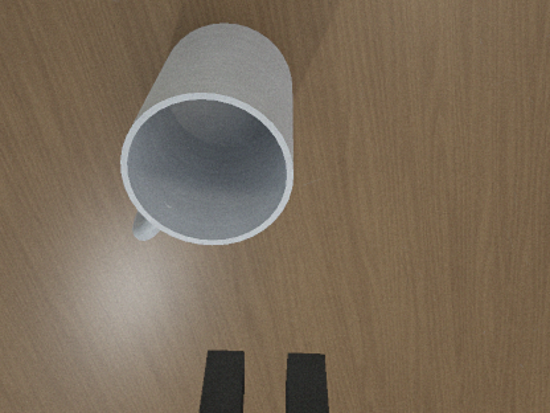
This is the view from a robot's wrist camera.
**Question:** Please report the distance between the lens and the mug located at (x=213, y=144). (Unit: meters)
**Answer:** Estimated at 0.378m.

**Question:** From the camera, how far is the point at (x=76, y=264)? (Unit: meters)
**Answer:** It's 0.437m away.

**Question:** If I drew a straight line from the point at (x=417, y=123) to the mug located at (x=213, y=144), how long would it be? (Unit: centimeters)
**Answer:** roughly 12.8cm

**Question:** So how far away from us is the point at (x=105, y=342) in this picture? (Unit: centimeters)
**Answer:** Somewhere near 47.9cm.

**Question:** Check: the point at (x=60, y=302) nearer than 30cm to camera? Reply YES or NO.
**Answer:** NO

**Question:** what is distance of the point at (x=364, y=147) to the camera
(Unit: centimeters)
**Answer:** 38.2cm from the camera.

